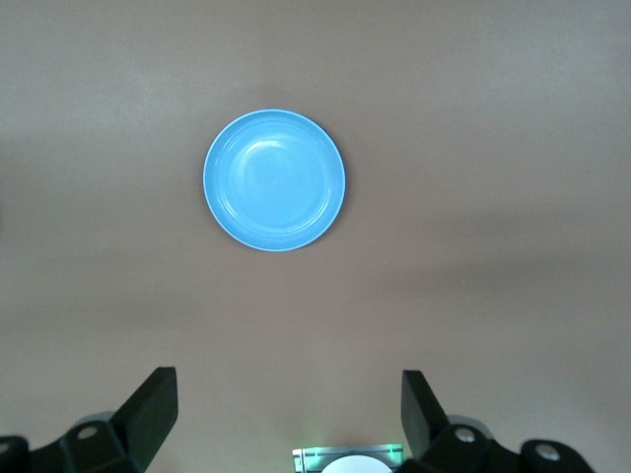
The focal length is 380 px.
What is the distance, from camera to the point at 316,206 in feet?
1.83

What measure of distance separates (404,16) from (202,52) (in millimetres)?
275

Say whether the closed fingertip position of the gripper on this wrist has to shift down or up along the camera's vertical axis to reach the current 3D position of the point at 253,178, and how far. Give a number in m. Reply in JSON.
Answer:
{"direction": "up", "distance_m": 0.145}

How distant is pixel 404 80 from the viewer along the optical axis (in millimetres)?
520

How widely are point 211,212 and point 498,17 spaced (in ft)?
1.56

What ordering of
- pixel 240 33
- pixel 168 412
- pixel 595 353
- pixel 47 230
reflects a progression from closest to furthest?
pixel 168 412
pixel 240 33
pixel 47 230
pixel 595 353

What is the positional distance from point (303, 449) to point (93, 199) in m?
0.55

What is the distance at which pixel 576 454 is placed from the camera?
0.313 ft

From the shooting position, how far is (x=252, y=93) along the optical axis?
52.7cm

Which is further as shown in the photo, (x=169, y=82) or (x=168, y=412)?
(x=169, y=82)

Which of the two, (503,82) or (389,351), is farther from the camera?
(389,351)

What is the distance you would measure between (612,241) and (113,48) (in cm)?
77.4

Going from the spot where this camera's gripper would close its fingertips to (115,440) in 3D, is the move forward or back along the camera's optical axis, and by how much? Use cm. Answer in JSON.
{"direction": "back", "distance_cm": 5.8}

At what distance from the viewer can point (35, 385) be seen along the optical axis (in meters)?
0.65

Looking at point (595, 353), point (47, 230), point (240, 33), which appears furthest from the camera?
point (595, 353)

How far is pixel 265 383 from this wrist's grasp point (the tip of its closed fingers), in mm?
521

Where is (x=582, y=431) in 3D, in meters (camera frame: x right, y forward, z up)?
(0.459, 0.657, -0.336)

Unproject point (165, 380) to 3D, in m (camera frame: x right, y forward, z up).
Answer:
(-0.055, 0.138, -0.052)

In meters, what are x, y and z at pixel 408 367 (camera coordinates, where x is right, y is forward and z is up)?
(0.150, 0.631, -0.214)

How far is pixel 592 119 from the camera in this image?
52.8 centimetres

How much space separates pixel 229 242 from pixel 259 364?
0.698 ft

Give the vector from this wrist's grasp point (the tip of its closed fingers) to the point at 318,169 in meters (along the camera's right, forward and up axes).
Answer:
(0.012, 0.382, 0.157)

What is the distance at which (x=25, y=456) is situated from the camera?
0.10 metres

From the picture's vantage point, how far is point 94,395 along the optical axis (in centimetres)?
65.5

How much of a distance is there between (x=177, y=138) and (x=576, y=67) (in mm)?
558

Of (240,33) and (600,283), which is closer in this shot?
(240,33)

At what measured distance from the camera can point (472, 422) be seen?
0.65 m
